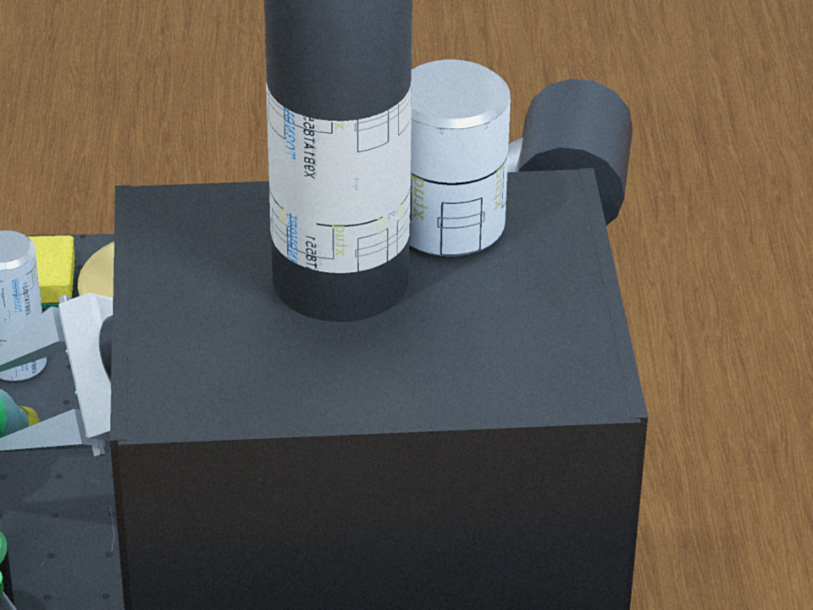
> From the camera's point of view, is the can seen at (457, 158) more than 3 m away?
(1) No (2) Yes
(1)
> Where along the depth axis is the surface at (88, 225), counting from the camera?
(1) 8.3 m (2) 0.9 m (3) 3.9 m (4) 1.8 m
(3)
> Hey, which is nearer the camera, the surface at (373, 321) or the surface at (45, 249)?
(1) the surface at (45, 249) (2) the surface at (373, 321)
(2)
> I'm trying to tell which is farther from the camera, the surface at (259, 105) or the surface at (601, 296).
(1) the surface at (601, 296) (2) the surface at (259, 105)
(2)
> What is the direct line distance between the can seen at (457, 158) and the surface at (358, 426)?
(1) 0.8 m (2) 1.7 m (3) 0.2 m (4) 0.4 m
(3)
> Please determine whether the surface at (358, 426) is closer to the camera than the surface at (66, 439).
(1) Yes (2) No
(1)
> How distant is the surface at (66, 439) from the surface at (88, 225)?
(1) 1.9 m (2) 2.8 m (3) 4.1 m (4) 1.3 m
(1)
